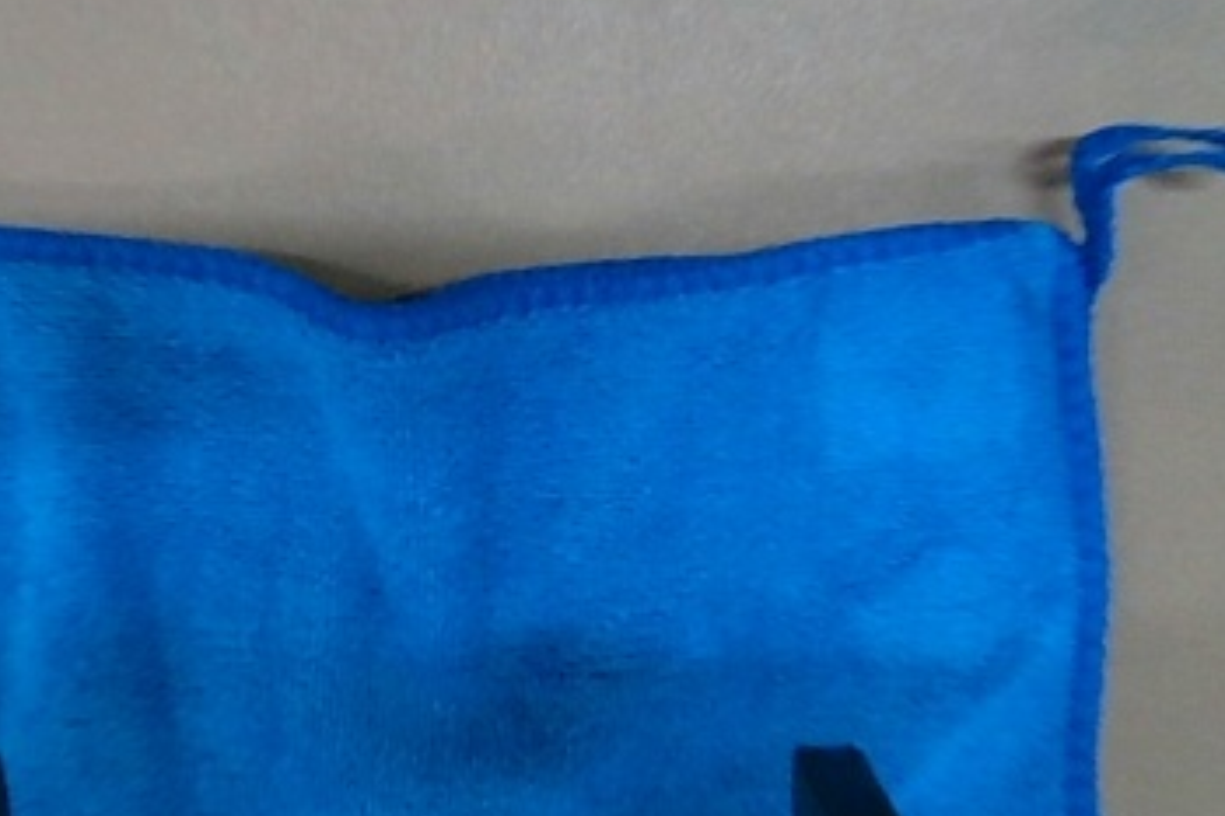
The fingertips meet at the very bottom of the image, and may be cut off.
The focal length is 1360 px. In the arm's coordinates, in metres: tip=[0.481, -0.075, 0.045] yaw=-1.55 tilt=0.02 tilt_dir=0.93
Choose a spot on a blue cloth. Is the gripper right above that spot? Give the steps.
Blue cloth: at (393, 646)
Spot straight below the gripper: (423, 643)
Error right in the image ≈ -0.005 m
Error up in the image ≈ 0.000 m
Image right, in the arm's axes = (cos(yaw), sin(yaw)) = (cos(-1.55), sin(-1.55)) = (0.021, -1.000)
Image up, in the arm's axes = (-sin(yaw), cos(yaw)) = (1.000, 0.021)
Move = error right * image right + error up * image up = -0.005 * (0.021, -1.000) + 0.000 * (1.000, 0.021) = (0.000, 0.005) m
Goal = tip + move = (0.481, -0.075) + (0.000, 0.005) = (0.481, -0.070) m
Length of the move = sqrt(0.000^2 + 0.005^2) = 0.005 m
Lined up (within 0.02 m)? 0.005 < 0.02, so yes
